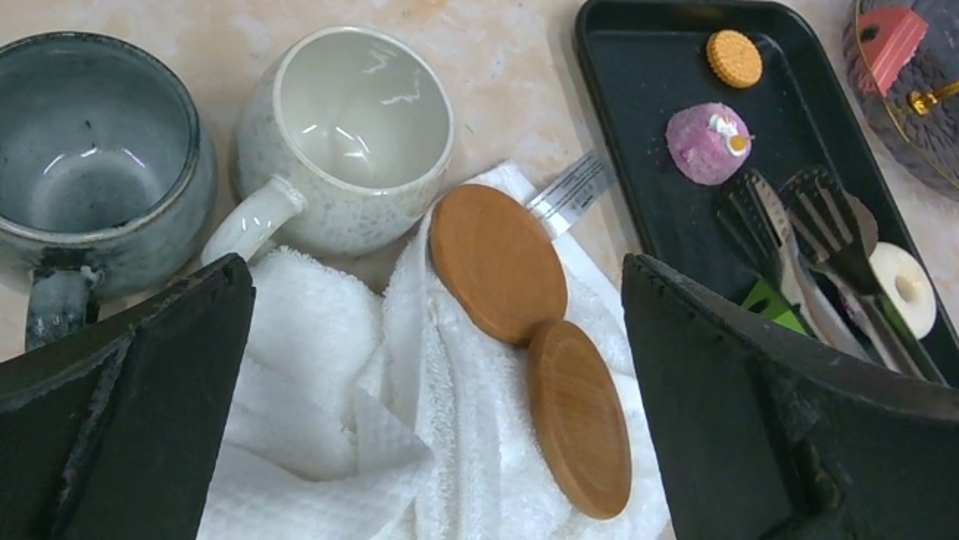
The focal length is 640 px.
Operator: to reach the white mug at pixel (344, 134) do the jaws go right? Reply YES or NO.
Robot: NO.
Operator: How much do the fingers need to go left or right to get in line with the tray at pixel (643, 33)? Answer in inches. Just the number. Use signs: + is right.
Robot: +6.1
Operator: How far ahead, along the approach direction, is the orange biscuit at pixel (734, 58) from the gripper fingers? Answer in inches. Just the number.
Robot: 12.0
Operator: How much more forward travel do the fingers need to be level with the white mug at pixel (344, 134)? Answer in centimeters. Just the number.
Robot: 15.6
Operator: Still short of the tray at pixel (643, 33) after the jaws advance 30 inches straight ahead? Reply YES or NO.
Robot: NO.
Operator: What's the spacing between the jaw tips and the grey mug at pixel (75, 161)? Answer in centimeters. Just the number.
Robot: 21.4
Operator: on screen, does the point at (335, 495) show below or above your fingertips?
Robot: Below.
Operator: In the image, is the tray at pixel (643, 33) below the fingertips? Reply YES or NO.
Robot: NO.
